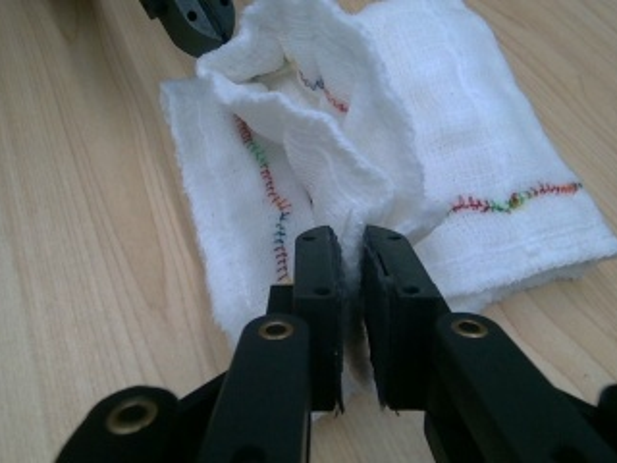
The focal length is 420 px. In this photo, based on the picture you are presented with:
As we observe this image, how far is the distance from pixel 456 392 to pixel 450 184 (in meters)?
0.094

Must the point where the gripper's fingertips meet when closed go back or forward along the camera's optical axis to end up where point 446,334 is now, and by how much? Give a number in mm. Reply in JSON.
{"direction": "back", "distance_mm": 46}

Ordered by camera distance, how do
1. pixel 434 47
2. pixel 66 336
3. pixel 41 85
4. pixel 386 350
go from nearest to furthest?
pixel 386 350
pixel 66 336
pixel 434 47
pixel 41 85

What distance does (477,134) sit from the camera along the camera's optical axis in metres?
0.145

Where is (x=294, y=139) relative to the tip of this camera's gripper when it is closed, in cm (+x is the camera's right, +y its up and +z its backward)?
(-1.4, 3.2, -0.6)

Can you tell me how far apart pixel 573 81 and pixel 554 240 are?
0.422 feet

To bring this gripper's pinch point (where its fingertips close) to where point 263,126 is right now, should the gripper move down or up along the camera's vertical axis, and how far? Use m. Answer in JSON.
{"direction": "up", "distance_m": 0.038}

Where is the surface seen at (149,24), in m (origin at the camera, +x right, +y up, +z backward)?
(-0.079, 0.103, -0.208)

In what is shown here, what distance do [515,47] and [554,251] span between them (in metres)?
0.146

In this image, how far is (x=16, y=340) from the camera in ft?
0.423

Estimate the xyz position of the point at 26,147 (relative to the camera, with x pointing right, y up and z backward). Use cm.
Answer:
(-11.1, 3.3, -16.5)

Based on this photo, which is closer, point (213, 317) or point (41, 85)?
point (213, 317)

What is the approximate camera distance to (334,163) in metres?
0.113

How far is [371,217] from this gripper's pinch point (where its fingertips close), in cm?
1.2

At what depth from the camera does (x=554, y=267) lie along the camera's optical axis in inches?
5.35

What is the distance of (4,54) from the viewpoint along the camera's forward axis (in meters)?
0.188

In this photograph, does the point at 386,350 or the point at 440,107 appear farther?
the point at 440,107

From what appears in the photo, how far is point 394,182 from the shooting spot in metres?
0.114

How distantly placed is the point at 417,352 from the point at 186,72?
0.170 meters

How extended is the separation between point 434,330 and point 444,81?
4.47 inches

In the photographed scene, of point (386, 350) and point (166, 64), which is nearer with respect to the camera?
point (386, 350)

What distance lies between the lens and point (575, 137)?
0.647 feet

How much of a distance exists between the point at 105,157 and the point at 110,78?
4.5 centimetres

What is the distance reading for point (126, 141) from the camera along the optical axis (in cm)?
17.1

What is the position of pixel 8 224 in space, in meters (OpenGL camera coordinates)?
(-0.105, 0.002, -0.148)

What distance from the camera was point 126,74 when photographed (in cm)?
18.9

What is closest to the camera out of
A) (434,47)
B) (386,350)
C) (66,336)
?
(386,350)
